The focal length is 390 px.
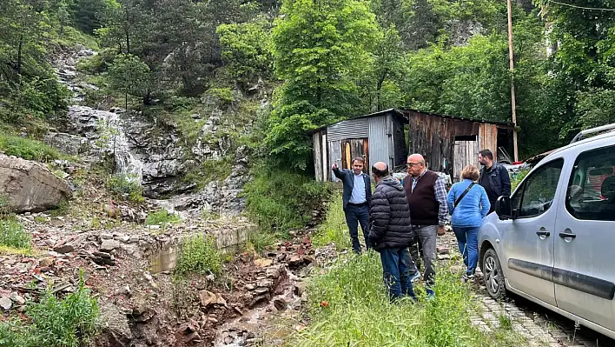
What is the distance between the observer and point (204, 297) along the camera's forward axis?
7.79 metres

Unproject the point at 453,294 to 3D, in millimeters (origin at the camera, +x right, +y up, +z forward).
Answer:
(1361, -1123, 3662)

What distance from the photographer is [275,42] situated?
18562 mm

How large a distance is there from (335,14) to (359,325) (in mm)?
17020

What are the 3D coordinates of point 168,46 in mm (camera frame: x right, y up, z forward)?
(-10242, 9375, 29109)

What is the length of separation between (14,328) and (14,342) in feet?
0.99

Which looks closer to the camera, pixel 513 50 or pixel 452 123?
pixel 452 123

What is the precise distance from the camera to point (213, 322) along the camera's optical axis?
7250 millimetres

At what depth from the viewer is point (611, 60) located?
568 inches

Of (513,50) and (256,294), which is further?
(513,50)

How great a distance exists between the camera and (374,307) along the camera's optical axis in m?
4.52

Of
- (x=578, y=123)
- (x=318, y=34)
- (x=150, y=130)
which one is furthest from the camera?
(x=150, y=130)

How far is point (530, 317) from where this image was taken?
4613 millimetres

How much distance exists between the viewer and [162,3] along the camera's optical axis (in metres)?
29.7

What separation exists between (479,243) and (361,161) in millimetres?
2216

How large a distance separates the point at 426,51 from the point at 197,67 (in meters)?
16.2

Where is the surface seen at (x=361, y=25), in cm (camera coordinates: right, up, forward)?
(259, 705, 1880)

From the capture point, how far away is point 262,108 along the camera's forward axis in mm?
22969

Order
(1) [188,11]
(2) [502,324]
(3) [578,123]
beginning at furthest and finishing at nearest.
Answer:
(1) [188,11] > (3) [578,123] > (2) [502,324]

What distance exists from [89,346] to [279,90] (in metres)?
15.7

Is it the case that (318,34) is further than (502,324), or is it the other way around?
(318,34)

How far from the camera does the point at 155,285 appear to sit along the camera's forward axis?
725 centimetres

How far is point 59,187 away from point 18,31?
1365 centimetres
